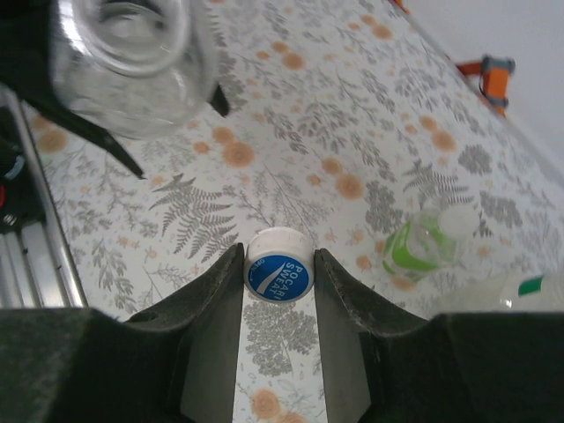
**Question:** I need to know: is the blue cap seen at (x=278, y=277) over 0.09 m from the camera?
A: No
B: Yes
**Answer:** B

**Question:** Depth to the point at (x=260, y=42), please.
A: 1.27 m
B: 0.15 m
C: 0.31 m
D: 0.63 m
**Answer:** D

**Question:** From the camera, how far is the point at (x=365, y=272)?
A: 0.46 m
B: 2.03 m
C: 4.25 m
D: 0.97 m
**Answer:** A

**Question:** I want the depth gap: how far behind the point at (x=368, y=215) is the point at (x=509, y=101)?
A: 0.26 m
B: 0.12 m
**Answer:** B

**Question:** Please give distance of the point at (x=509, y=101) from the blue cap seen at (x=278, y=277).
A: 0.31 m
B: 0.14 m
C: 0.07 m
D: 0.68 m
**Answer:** D

